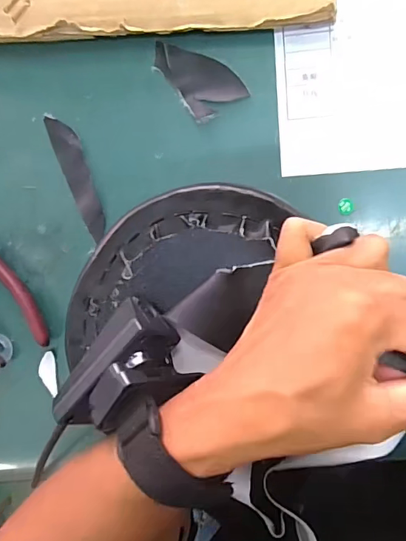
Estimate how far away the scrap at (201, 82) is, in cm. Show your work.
Opposite edges: (156, 40), (215, 113)
Real size ~ 6.0 cm
Size in the image = sqrt((215 - 156)**2 + (113 - 40)**2) = 94 px
Focal length ~ 440 px
Distance from the camera = focal length * real size / size in the image = 440 * 6.0 / 94 = 28.1 cm
